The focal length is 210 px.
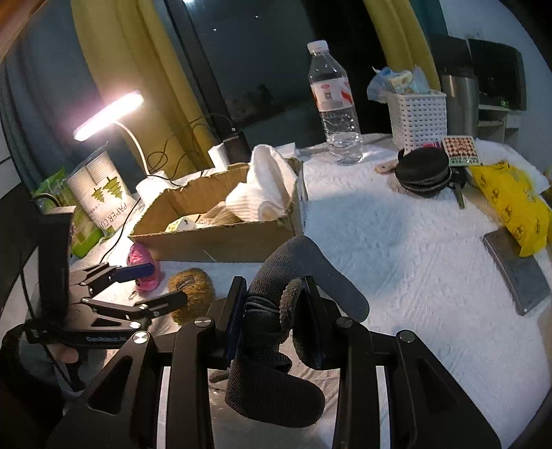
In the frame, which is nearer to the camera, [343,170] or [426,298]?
[426,298]

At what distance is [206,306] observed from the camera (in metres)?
0.200

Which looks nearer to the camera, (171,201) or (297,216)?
(297,216)

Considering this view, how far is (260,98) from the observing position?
74.8 centimetres

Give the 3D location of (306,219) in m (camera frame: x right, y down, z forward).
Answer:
(0.044, -0.008, 0.276)

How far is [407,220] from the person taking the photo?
21.4 centimetres

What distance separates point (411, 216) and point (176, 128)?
0.683 m

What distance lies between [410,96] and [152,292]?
0.498 meters

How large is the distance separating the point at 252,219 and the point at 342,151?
0.223 metres

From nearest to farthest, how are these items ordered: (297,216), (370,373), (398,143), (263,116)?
1. (370,373)
2. (297,216)
3. (398,143)
4. (263,116)

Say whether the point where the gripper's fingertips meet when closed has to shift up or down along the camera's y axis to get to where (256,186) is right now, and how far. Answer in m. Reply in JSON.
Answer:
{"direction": "up", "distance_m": 0.082}

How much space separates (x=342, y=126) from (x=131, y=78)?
2.019ft

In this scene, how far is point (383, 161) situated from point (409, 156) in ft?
0.274

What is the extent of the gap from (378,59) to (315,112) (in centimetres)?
39.3

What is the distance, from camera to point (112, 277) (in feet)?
0.625

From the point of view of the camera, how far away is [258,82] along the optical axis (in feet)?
2.322

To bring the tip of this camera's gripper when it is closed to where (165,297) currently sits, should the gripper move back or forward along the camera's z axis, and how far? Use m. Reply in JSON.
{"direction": "forward", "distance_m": 0.036}

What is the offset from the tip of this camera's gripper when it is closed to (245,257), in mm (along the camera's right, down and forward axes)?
(-32, 0, 113)

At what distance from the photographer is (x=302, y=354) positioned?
8.1cm

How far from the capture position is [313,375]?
0.433ft

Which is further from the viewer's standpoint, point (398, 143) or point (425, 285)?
point (398, 143)

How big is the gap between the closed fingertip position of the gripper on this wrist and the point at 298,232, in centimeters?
10.9

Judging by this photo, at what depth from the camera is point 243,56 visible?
2.074 ft

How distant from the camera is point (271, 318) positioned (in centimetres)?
10.0

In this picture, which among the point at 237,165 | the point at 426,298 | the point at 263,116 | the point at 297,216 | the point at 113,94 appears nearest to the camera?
the point at 426,298

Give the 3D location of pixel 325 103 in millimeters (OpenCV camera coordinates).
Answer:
(83, -194, 291)

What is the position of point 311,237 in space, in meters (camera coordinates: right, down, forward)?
(0.046, 0.014, 0.249)
